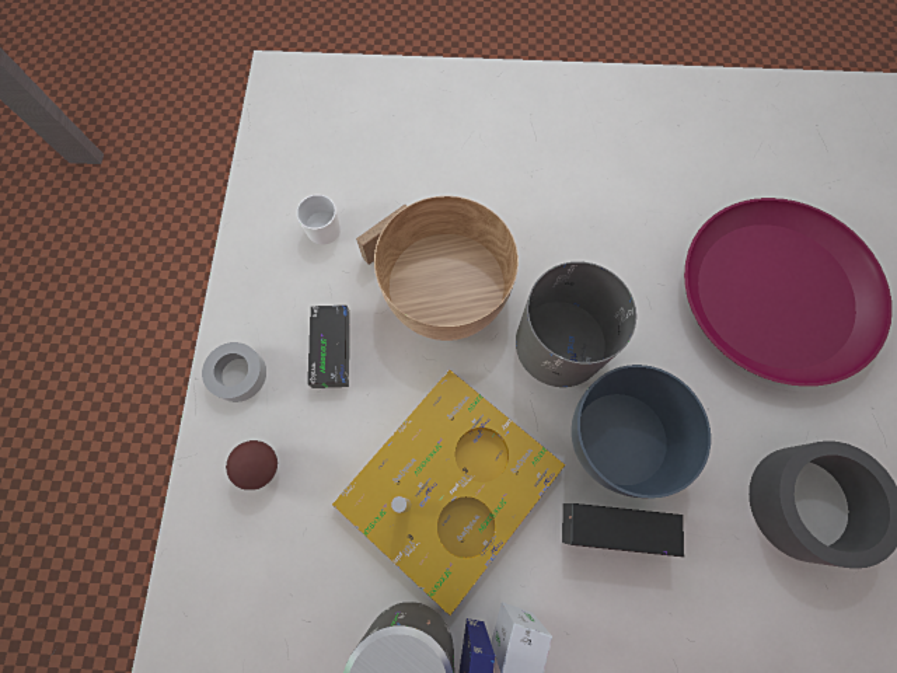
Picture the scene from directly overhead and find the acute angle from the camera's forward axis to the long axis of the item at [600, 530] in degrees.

84°

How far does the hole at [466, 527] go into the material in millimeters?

10 mm

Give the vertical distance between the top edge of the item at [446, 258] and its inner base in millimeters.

60 mm

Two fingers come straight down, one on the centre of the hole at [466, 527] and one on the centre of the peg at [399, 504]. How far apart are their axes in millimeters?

56 mm

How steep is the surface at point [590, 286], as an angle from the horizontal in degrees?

89°

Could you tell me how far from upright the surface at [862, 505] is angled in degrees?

0°

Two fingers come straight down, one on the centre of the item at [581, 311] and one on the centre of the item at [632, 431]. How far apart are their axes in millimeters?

105 mm

